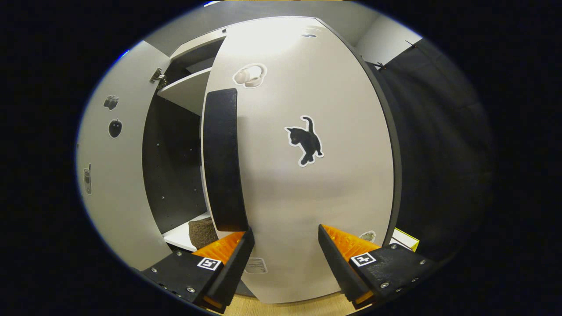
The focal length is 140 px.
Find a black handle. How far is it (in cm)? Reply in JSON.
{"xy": [222, 160], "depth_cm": 11.0}
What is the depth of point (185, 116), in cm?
40.8
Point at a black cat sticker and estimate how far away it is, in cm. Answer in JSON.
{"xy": [306, 141], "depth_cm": 15.0}
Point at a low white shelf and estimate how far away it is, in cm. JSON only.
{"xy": [180, 237], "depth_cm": 24.4}
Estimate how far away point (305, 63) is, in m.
0.16
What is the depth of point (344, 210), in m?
0.15
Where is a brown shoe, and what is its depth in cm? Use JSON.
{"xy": [203, 234], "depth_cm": 19.5}
